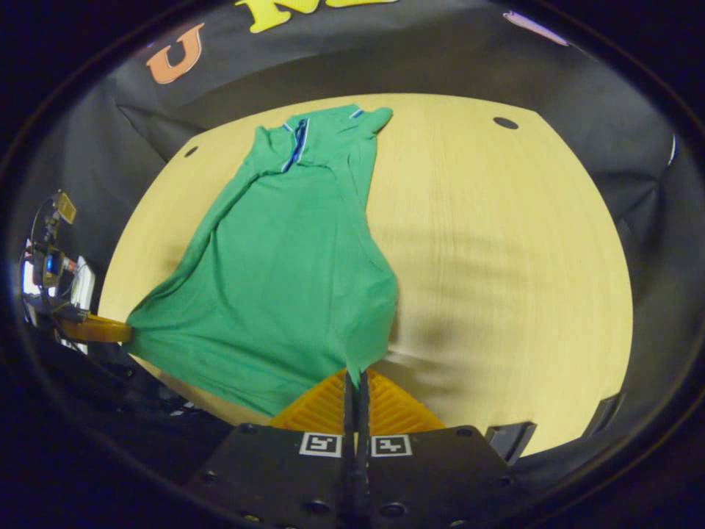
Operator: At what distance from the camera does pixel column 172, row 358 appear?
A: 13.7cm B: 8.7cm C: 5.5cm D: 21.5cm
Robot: D
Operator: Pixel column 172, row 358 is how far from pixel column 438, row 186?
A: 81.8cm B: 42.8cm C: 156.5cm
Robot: B
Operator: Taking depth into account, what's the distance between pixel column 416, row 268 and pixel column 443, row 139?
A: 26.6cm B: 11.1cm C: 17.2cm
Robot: A
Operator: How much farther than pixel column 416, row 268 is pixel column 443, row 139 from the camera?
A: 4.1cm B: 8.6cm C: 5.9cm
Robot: B
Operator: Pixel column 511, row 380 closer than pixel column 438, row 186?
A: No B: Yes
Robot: B
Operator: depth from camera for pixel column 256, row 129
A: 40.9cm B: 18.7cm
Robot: A
